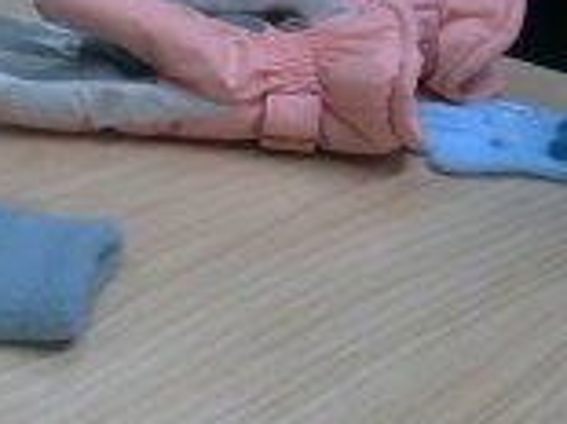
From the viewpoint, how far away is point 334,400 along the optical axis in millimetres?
204

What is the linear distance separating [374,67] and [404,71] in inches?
0.46

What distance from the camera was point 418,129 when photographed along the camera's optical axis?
328mm

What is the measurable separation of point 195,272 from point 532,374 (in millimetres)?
98

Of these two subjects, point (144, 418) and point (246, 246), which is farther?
point (246, 246)

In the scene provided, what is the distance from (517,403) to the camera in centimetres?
21.6

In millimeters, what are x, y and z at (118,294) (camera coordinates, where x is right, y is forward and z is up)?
(-49, 230, -24)

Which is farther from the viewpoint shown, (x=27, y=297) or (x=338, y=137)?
(x=338, y=137)

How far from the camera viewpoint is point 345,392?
20.7 cm

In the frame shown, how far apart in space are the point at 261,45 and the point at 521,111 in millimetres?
135

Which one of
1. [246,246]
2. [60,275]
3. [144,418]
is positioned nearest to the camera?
[144,418]

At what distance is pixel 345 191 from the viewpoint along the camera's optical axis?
1.038ft

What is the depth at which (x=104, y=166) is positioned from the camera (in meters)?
0.307

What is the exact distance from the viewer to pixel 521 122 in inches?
15.05

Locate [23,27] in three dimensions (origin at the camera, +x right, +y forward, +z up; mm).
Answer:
(-117, 351, 84)

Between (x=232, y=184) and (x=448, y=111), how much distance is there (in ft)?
0.436

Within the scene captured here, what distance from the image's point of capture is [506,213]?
318 mm

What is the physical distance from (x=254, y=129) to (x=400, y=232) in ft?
0.239

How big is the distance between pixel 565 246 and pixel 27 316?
191mm

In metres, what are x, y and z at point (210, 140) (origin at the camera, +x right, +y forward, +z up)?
(-0.032, 0.343, 0.030)

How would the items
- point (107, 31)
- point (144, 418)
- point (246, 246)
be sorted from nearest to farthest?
point (144, 418) → point (246, 246) → point (107, 31)

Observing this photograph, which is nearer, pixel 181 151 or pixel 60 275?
pixel 60 275

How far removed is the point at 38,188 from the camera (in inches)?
11.13
